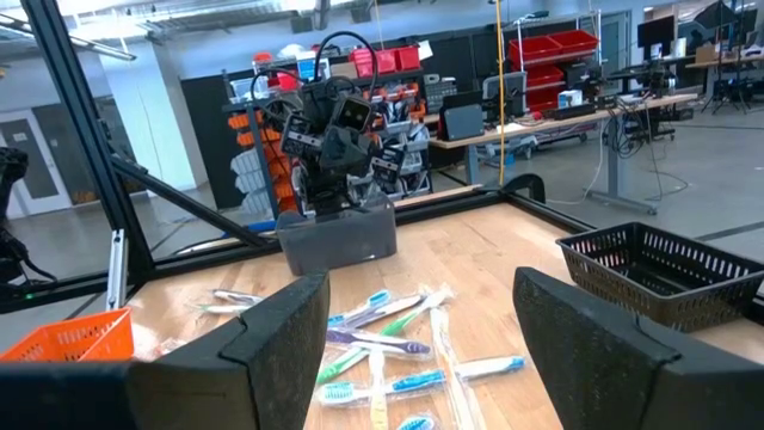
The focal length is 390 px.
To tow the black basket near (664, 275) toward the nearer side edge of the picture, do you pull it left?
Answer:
No.
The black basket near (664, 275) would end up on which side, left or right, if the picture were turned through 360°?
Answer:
Right.
